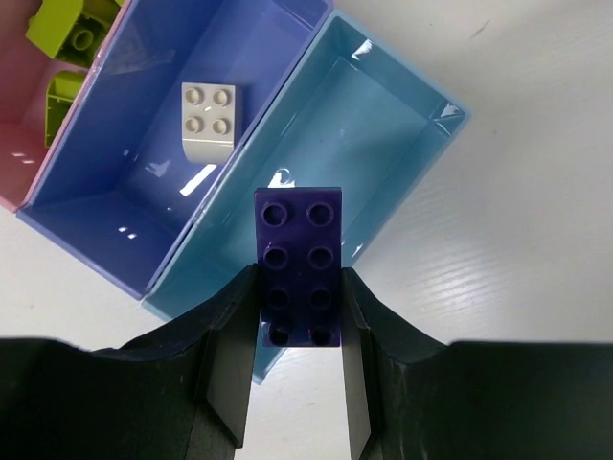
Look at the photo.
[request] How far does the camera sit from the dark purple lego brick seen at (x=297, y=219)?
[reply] ~132 mm.
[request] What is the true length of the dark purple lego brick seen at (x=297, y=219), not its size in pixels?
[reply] ~60 mm.
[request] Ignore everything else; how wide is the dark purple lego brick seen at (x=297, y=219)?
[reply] ~29 mm.
